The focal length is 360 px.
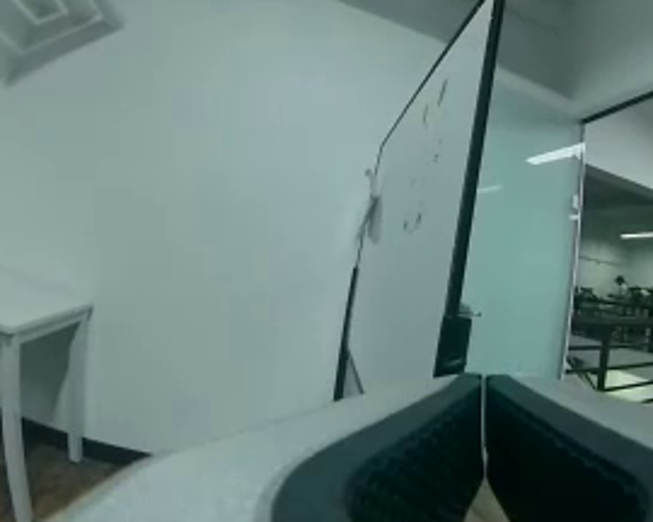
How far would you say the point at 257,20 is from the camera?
177.0cm

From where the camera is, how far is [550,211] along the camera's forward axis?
73.67 inches

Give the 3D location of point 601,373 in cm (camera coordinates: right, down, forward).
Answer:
(198.2, 96.9, 224.1)

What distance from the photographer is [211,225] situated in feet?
5.870

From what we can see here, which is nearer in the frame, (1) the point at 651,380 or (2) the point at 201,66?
(2) the point at 201,66

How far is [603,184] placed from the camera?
208.6cm

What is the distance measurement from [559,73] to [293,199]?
1991 millimetres

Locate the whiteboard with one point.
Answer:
(429, 221)

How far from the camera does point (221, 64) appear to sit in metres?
1.765

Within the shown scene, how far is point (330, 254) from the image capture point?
5.979 ft

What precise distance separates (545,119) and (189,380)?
2442mm

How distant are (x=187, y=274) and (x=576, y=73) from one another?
8.881 ft

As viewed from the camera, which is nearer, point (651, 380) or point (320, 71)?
point (320, 71)

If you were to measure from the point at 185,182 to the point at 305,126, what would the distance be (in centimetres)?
62.4

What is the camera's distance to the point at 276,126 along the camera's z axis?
1789 mm

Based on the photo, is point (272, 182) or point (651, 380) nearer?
point (272, 182)

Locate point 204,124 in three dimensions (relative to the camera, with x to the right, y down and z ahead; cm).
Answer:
(-61.0, -62.2, 177.0)

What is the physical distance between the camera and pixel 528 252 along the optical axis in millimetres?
1864
